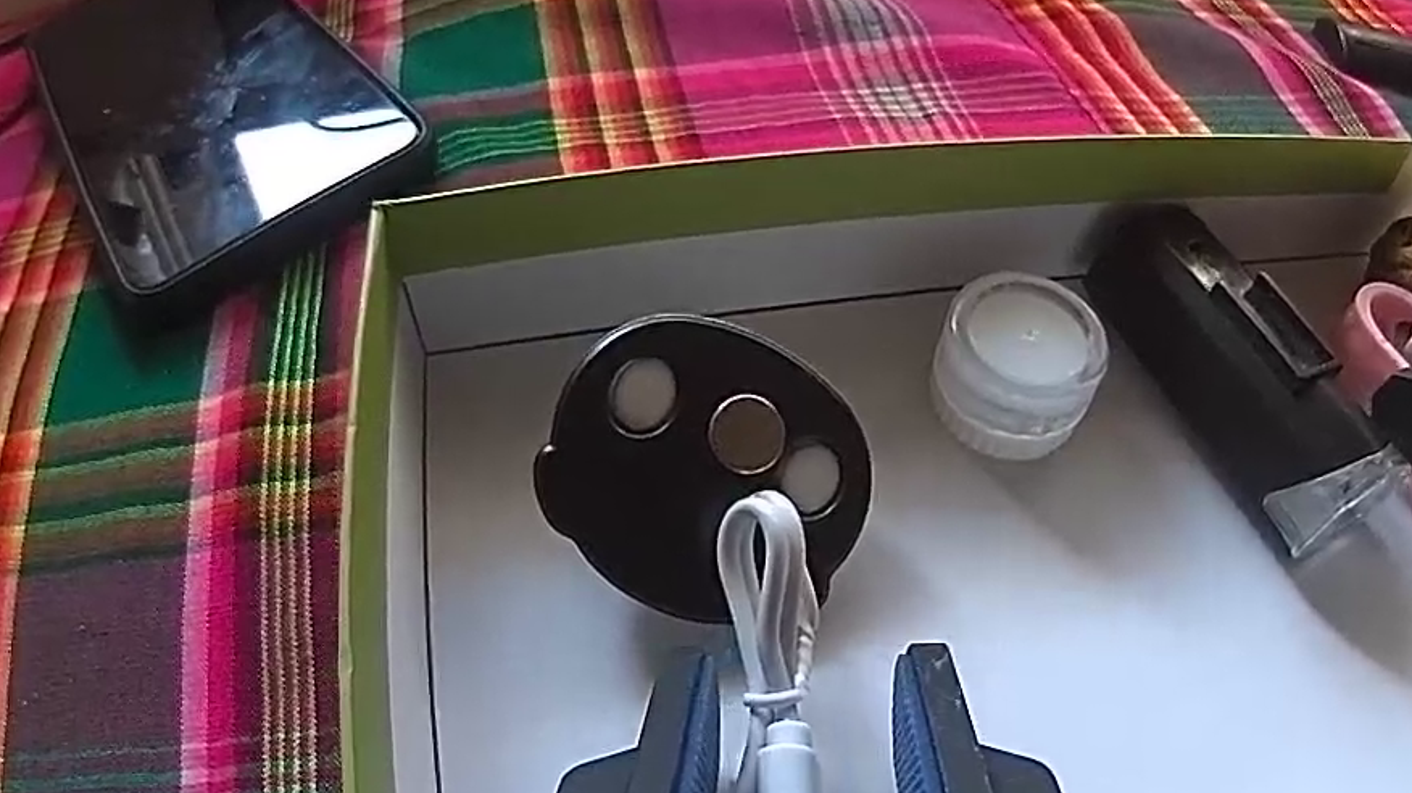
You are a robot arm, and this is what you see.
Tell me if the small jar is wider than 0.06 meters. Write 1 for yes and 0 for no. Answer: 0
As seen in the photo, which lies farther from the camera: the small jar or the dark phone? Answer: dark phone
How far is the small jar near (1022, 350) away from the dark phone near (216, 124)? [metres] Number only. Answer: 0.183
